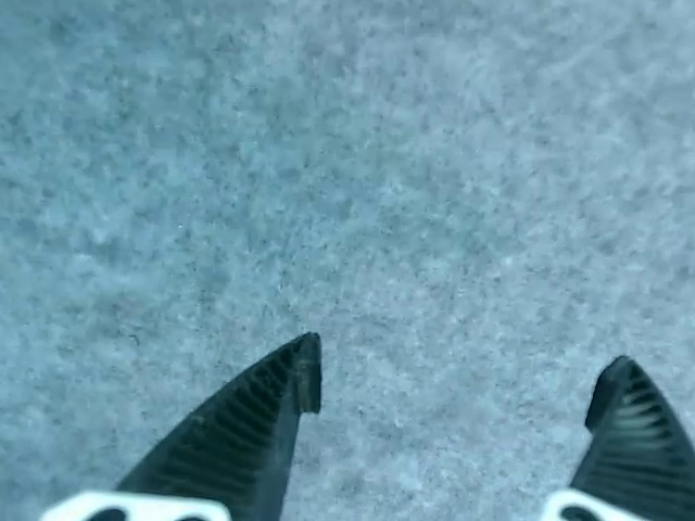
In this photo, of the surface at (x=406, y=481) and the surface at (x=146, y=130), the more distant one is the surface at (x=406, y=481).
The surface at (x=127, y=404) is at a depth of 147 millimeters.
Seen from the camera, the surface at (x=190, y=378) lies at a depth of 147 millimeters.
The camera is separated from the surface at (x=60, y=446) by 148 millimeters.
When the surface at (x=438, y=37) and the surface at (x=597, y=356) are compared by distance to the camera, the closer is the surface at (x=438, y=37).
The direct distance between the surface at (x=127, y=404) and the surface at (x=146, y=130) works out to 80 millimeters.
